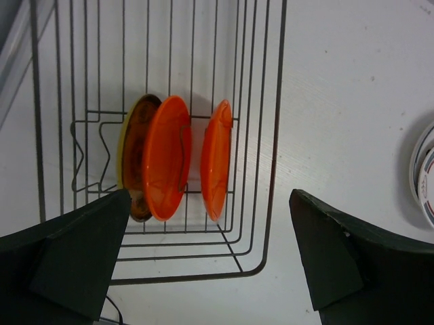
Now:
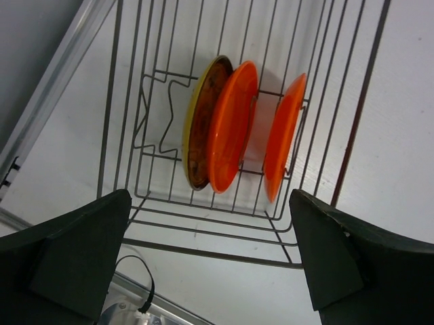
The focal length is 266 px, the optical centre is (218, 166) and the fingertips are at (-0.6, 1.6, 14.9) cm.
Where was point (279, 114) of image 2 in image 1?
[206, 139]
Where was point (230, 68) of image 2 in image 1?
[159, 101]
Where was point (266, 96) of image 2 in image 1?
[198, 120]
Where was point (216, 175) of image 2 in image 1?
[159, 203]
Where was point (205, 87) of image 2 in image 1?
[133, 125]
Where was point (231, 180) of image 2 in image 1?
[177, 204]
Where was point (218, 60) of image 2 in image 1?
[142, 99]
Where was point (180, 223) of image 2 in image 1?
[138, 254]
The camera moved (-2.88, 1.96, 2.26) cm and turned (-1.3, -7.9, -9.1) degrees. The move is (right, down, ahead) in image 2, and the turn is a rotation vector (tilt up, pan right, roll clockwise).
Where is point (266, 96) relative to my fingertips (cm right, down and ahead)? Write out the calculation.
Match in image 1: (198, 120)
Lens distortion: small
With the camera's turn undone = (198, 120) rotated by (1.3, 7.9, 9.1) degrees = (243, 114)
Shift in x = 243 − 266 = -23 px
Pixels from centre = 243 − 218 = 25 px
Depth = (focal length × move right − pixels from centre × move ahead) ÷ shift = (266 × (-2.88) − 25 × 2.26) ÷ (-23) = (-766.08 − 56.5) ÷ (-23) = -822.58 ÷ (-23) = 35.8 cm
Right of the camera = (x − centre x) × depth ÷ focal length = (266 − 218) × 35.8 ÷ 266 = 6.5 cm
Down from the camera = (y − centre y) × depth ÷ focal length = (96 − 166) × 35.8 ÷ 266 = -9.4 cm
Offset = (right, down, depth) − fingertips = (6.5, -9.4, 35.8) − (-0.6, 1.6, 14.9) = (7.1, -11.0, 20.9) cm
Is that point where the fingertips would close? no
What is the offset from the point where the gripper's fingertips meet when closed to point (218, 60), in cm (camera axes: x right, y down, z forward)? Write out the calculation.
Match in image 1: (142, 99)
Lens distortion: small
With the camera's turn undone = (142, 99) rotated by (1.3, 7.9, 9.1) degrees = (192, 86)
Shift in x = 192 − 218 = -26 px
Pixels from centre = 192 − 218 = -26 px
Depth = (focal length × move right − pixels from centre × move ahead) ÷ shift = (266 × (-2.88) − (-26) × 2.26) ÷ (-26) = (-766.08 − (-58.76)) ÷ (-26) = -707.32 ÷ (-26) = 27.2 cm
Right of the camera = (x − centre x) × depth ÷ focal length = (218 − 218) × 27.2 ÷ 266 = 0.0 cm
Down from the camera = (y − centre y) × depth ÷ focal length = (60 − 166) × 27.2 ÷ 266 = -10.8 cm
Offset = (right, down, depth) − fingertips = (0.0, -10.8, 27.2) − (-0.6, 1.6, 14.9) = (0.6, -12.4, 12.3) cm
Is that point where the fingertips would close? no
